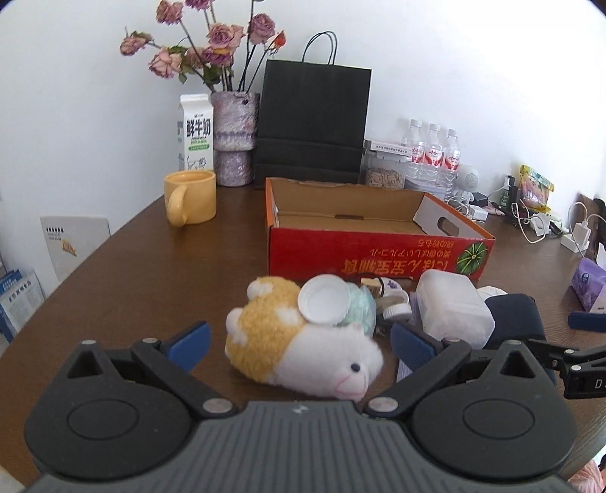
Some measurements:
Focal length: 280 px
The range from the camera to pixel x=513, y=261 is 0.453 metres.
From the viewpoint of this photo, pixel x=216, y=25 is 0.413 metres away.
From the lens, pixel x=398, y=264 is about 0.340 metres away.
